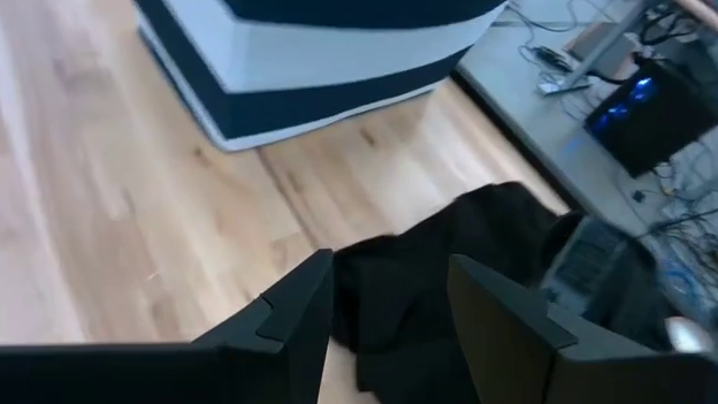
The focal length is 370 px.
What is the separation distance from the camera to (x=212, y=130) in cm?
34.8

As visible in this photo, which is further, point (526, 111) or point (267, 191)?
point (526, 111)

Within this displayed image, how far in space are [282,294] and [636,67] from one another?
2.921 m

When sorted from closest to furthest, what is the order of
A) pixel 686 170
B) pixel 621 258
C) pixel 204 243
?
pixel 621 258
pixel 204 243
pixel 686 170

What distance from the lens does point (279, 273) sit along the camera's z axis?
1.003ft

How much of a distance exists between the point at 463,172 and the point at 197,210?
31.3 cm

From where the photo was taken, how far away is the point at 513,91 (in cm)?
231.3

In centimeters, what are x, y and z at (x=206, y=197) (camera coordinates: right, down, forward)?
(-13.3, -0.4, 32.2)

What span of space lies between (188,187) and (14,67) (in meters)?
0.191

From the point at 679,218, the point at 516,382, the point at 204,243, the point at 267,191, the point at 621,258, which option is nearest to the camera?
the point at 516,382

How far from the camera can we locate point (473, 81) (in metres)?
0.576

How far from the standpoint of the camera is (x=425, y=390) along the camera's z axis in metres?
0.232

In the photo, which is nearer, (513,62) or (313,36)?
(313,36)

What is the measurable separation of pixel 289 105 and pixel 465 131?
0.283 meters

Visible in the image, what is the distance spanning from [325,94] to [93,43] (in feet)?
0.813

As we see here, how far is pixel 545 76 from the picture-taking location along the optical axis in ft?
8.555

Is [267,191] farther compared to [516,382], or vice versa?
[267,191]

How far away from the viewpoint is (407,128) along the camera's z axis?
1.571ft

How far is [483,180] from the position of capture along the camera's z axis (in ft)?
1.554

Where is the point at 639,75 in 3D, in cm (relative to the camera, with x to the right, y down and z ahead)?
(165.4, -74.7, 217.9)

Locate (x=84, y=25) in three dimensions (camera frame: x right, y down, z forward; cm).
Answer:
(-28.7, -18.4, 38.4)

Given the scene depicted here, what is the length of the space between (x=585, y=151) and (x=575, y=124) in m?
0.241

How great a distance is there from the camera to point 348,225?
35.9 cm
